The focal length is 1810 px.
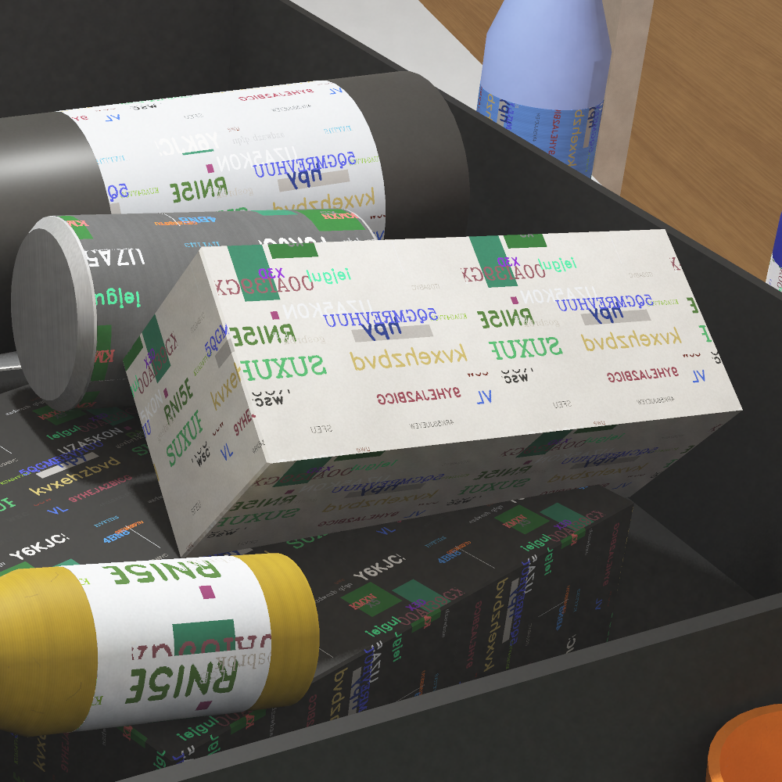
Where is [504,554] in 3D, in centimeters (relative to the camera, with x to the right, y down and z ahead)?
(3.7, 5.3, 58.6)

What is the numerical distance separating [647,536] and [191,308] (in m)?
0.259

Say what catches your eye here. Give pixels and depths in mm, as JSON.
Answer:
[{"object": "box", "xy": [417, 379], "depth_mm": 550}]

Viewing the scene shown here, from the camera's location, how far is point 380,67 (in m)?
0.868

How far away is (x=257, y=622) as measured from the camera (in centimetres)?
47.2

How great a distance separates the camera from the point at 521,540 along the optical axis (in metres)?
0.595

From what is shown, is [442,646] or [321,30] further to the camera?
[321,30]

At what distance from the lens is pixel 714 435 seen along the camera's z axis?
0.699 m

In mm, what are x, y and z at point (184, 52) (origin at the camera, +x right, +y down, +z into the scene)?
(-112, -185, 986)

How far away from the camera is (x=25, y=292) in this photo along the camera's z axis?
2.033 ft

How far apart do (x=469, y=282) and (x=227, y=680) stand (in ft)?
0.557

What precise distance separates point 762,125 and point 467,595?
12.824 feet

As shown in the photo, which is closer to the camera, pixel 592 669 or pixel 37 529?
pixel 592 669

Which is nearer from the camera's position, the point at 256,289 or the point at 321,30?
the point at 256,289

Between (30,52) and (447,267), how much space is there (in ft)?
1.435

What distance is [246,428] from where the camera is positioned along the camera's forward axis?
519 mm

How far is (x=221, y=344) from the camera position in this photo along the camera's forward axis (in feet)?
1.734

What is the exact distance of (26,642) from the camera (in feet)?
1.438
